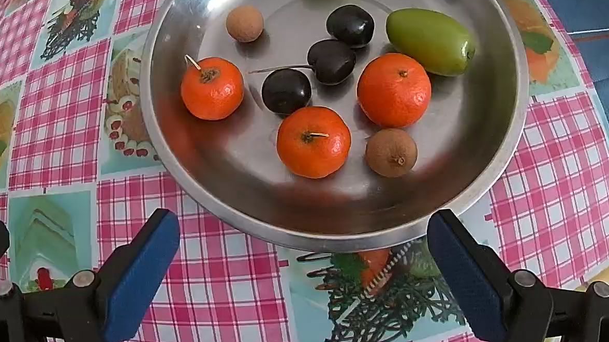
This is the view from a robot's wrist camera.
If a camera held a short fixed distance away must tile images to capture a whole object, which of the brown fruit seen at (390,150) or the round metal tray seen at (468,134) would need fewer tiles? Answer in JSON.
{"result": "the brown fruit"}
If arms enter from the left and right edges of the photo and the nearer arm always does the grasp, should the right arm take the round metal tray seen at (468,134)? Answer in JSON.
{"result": "yes"}
